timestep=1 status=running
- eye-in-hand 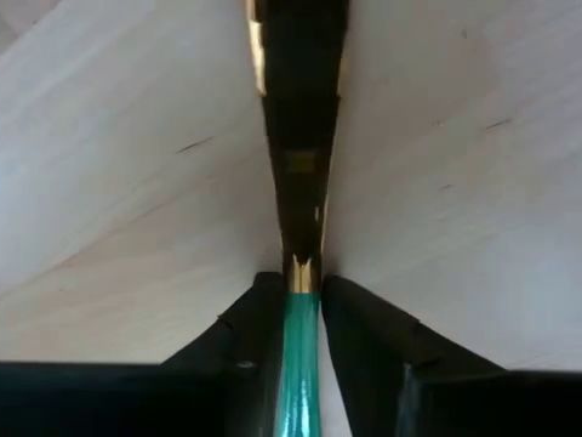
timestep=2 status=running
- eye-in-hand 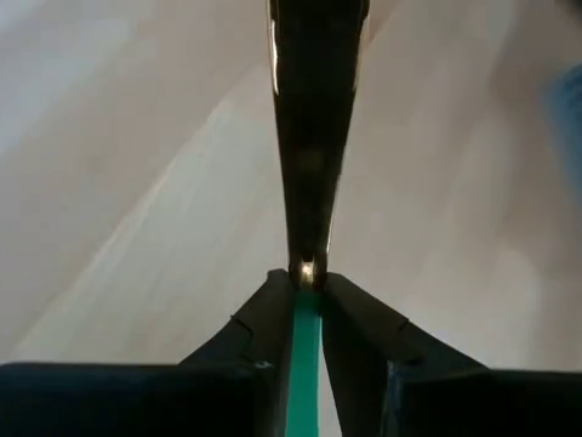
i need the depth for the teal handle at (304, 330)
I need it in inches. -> 3.9 inches
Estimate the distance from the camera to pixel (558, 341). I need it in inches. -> 11.2 inches
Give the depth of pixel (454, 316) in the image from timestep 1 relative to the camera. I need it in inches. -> 4.5 inches
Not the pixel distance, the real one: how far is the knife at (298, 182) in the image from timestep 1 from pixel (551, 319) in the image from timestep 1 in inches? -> 3.3 inches
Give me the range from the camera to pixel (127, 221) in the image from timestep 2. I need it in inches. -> 6.3 inches
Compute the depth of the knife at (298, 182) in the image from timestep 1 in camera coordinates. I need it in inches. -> 3.5 inches
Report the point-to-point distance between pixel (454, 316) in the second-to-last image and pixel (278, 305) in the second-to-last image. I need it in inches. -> 2.3 inches
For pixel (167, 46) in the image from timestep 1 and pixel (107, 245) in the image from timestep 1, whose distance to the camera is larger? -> pixel (107, 245) in the image from timestep 1
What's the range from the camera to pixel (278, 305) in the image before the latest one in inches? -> 3.3 inches
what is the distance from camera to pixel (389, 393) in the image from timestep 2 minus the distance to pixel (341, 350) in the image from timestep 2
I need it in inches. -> -0.9 inches
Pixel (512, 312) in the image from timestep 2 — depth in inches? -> 10.5 inches
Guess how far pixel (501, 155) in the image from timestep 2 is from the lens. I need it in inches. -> 12.0 inches
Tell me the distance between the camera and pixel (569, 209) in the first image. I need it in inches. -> 3.9 inches
